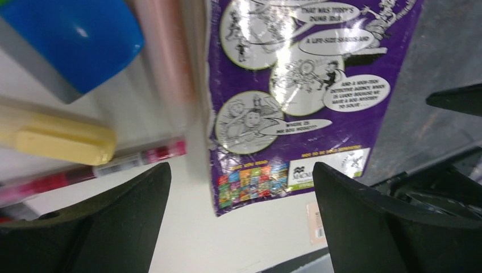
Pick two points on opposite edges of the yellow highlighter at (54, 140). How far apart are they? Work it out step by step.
Real size ≈ 2.2 cm
Opposite edges: (50, 157), (60, 117)
Size in pixels = √((60 − 50)² + (157 − 117)²) = 41 px
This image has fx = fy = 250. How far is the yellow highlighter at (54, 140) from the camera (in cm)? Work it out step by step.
Distance from the camera = focal length × real size ÷ size in pixels = 250 × 2.2 ÷ 41 = 13.4 cm
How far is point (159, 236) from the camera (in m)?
0.216
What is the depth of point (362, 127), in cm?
17.5
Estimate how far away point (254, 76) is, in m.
0.133
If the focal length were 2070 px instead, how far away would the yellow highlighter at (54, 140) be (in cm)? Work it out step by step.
Distance from the camera = focal length × real size ÷ size in pixels = 2070 × 2.2 ÷ 41 = 111.1 cm
